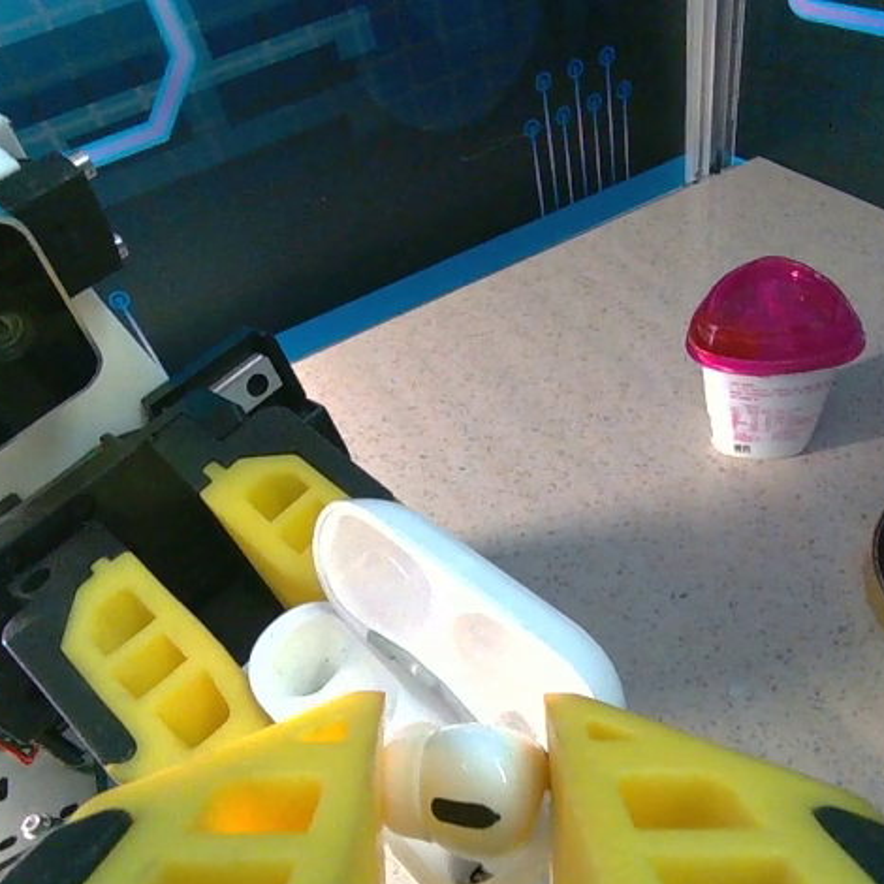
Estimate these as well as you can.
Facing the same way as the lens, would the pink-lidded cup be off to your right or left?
Right
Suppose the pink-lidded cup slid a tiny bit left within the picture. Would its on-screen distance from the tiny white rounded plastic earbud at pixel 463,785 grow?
No
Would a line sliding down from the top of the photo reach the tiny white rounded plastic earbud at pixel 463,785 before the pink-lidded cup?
No
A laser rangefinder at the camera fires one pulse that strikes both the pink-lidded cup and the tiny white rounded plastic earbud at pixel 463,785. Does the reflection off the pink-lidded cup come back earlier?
No
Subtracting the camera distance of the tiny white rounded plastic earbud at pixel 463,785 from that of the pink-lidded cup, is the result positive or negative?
Positive
